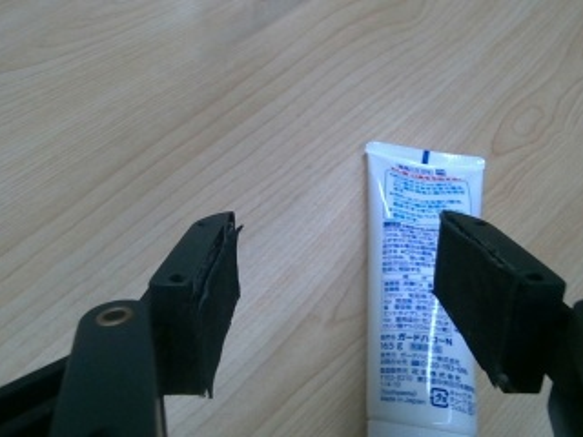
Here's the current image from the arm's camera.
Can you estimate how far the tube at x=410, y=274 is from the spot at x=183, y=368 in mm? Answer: About 111mm, straight-line.
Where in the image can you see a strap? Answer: I can't see the strap here.
